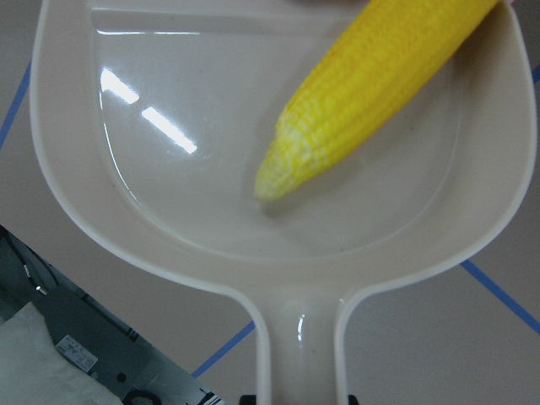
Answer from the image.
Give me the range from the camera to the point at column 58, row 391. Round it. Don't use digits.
one hundred one centimetres
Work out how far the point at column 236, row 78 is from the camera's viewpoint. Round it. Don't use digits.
twenty-two centimetres
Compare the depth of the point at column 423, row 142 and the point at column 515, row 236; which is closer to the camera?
the point at column 423, row 142
